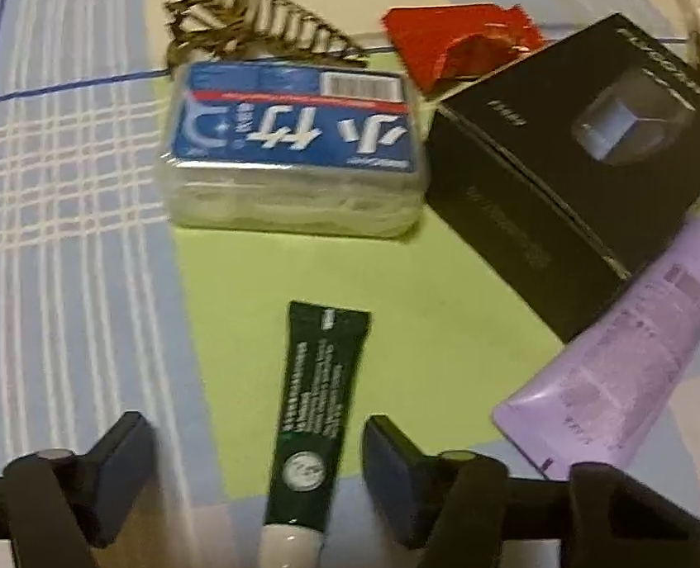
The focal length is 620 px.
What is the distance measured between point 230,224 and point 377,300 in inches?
2.13

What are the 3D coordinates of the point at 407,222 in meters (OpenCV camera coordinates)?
(0.019, -0.020, 0.201)

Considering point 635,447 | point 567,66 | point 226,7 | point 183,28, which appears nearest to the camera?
point 635,447

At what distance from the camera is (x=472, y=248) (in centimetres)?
21.0

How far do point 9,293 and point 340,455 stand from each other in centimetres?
11.8

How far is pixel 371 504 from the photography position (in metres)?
0.163

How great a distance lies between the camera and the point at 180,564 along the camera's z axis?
14.8 cm

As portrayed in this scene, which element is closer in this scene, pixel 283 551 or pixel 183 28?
pixel 283 551

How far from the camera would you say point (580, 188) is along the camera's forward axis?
173 millimetres

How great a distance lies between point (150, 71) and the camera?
0.772 ft

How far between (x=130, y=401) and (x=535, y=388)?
120 millimetres

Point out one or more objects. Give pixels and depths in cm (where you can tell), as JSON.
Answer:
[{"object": "black carton", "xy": [593, 159], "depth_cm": 18.0}, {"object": "clear floss-pick box", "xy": [296, 159]}, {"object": "dark green tube", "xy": [312, 440], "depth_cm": 16.2}, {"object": "lilac tube", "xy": [626, 349], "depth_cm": 17.9}]

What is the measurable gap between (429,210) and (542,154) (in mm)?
52

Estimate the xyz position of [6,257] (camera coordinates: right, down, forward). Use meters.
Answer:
(-0.116, -0.009, 0.185)

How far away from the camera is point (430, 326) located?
0.195 meters

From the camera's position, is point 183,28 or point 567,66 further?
point 183,28

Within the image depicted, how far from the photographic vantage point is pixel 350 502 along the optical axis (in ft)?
0.534

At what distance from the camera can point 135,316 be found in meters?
0.182
